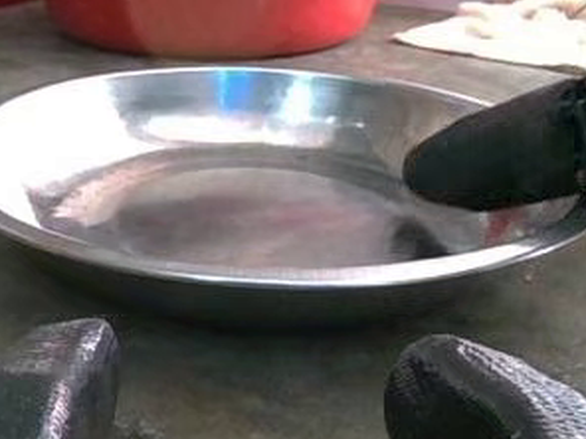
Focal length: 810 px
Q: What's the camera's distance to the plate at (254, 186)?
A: 28 centimeters
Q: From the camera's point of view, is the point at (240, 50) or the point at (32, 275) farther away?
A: The point at (240, 50)
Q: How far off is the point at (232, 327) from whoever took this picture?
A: 19 centimeters
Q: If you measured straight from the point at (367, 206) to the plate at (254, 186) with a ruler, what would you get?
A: 4 centimeters
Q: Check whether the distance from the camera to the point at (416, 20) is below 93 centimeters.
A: Yes
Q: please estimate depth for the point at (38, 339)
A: 9 centimeters
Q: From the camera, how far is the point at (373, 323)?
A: 19 centimeters
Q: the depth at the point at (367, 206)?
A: 27 centimeters
